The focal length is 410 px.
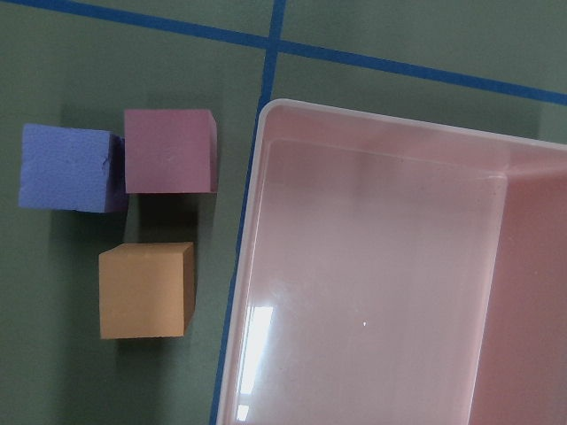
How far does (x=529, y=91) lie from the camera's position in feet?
1.223

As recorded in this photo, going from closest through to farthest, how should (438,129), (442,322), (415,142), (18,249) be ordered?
(438,129) → (415,142) → (18,249) → (442,322)

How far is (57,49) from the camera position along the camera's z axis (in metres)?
0.337

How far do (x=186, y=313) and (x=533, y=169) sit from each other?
0.305 metres

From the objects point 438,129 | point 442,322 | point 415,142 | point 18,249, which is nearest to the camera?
point 438,129

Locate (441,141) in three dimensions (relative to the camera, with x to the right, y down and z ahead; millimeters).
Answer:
(113, -50, 293)

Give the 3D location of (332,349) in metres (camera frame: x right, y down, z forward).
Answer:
(0.044, 0.125, 0.368)

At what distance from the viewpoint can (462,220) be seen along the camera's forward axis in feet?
1.218

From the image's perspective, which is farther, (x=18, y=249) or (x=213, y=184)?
(x=18, y=249)

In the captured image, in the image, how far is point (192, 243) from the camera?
350 millimetres

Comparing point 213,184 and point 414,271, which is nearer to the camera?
point 213,184

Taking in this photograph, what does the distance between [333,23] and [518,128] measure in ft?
0.637

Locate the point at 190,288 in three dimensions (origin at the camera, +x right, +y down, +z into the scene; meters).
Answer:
(-0.075, 0.062, 0.329)

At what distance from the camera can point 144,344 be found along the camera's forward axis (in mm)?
356

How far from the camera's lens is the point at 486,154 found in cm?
31.7

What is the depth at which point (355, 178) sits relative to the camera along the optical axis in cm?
36.1

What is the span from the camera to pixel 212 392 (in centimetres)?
36.3

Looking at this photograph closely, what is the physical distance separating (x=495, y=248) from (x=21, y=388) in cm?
43.6

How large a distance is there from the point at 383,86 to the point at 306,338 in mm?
235

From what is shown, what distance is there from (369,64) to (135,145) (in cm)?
21.0

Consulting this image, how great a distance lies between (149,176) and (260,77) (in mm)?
133

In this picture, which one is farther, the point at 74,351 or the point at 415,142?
the point at 74,351

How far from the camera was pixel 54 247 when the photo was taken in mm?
345
